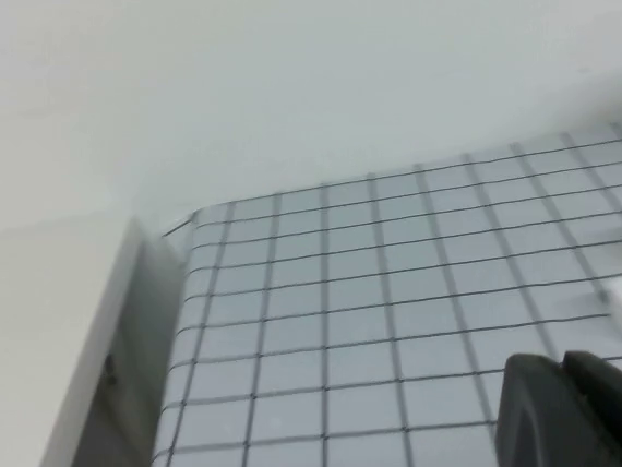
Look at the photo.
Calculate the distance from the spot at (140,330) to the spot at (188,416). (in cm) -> About 33.0cm.
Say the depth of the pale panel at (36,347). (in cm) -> About 52.1cm.
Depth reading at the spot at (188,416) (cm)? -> About 43.5cm.
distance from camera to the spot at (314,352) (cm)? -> About 46.6cm.
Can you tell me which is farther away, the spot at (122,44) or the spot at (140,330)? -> The spot at (140,330).
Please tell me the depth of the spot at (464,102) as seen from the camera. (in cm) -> About 66.1cm.
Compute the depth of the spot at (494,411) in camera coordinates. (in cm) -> About 39.3cm.
